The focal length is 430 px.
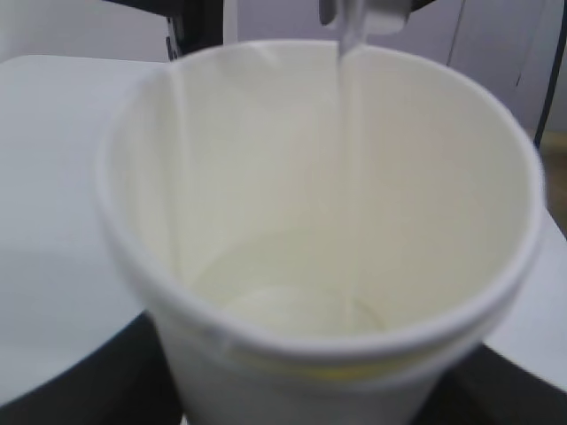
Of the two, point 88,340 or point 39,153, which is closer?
point 88,340

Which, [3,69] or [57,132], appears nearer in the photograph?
[57,132]

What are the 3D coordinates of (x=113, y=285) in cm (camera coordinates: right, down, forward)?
(-9.2, 4.7, 23.7)

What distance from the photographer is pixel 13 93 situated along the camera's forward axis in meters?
0.442

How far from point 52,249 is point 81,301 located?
0.050 metres

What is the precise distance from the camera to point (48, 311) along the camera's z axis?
22.1cm

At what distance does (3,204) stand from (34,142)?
88 mm

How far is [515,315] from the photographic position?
231 millimetres

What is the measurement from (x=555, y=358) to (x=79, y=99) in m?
0.438

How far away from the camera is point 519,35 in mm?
807

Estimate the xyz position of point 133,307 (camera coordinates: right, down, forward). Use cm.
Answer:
(-7.7, 5.6, 22.4)

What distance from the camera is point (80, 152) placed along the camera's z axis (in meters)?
0.350

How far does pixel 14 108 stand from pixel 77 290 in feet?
0.872

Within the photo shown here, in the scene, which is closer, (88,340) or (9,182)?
(88,340)

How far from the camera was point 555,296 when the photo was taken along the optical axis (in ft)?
0.798

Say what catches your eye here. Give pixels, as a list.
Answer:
- paper cup [319, 265]

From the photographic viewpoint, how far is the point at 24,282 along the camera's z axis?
0.776ft

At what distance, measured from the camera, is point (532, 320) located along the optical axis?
0.229 meters
